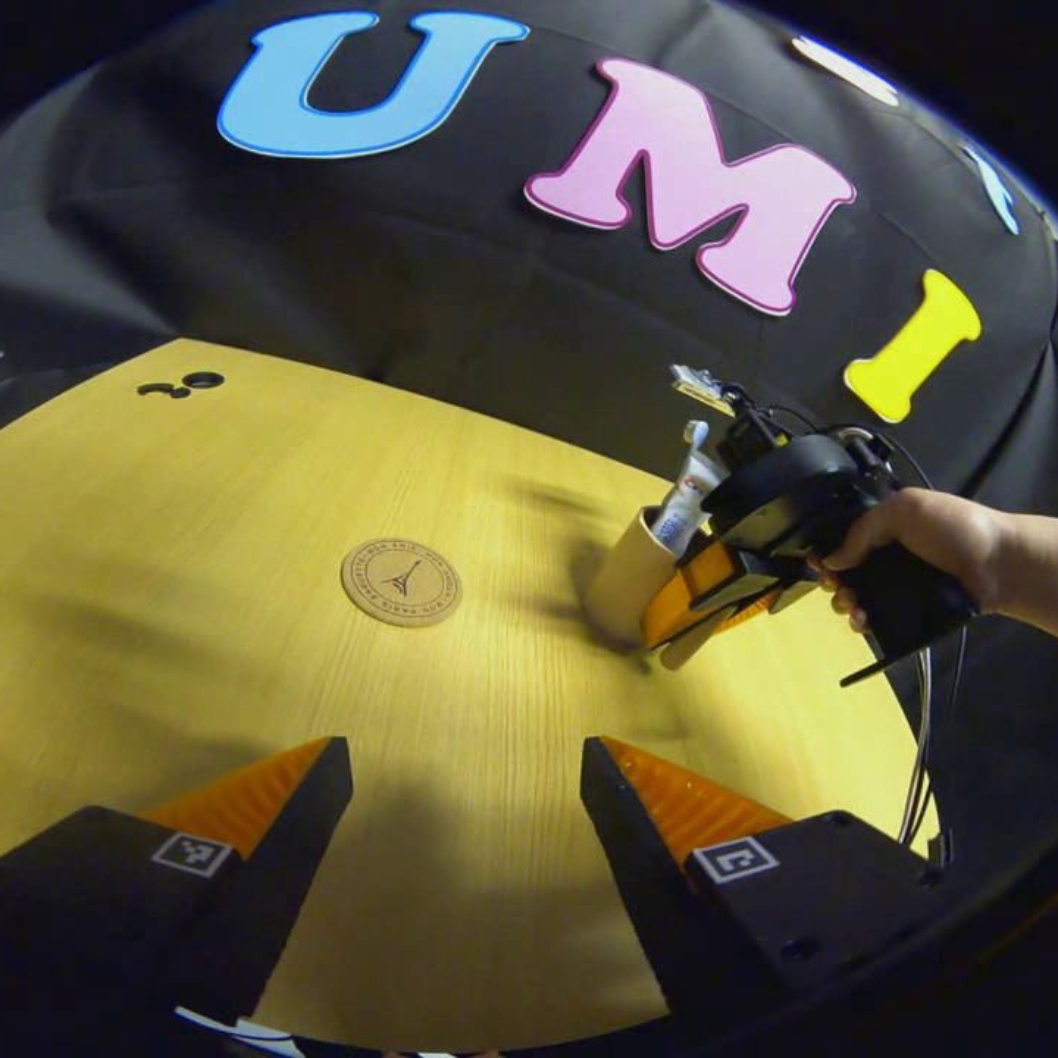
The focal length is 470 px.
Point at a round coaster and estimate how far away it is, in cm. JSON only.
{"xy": [398, 578], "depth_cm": 33.6}
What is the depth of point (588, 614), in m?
0.371
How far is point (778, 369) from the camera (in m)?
0.483
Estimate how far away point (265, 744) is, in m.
0.207
